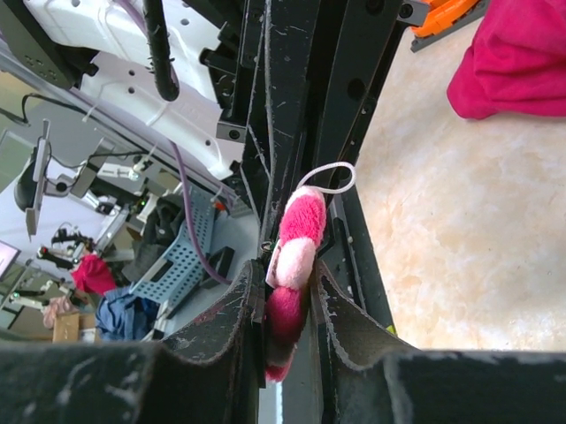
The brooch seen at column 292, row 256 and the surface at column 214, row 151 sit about 38.1 centimeters from each other.
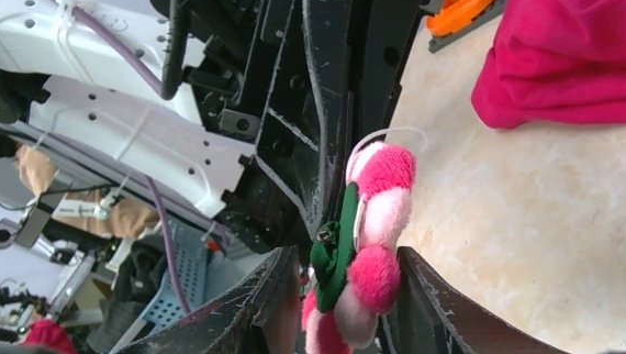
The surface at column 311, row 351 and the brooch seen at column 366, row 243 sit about 3.8 centimeters from each other.
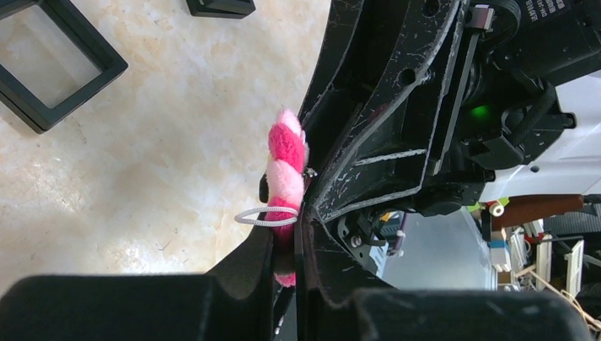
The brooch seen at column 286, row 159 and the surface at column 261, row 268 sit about 4.7 centimeters from each other.
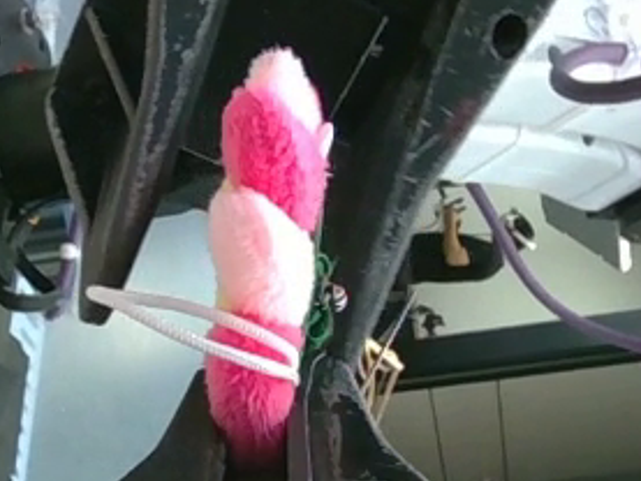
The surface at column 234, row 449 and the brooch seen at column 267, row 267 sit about 2.2 centimeters from each other.
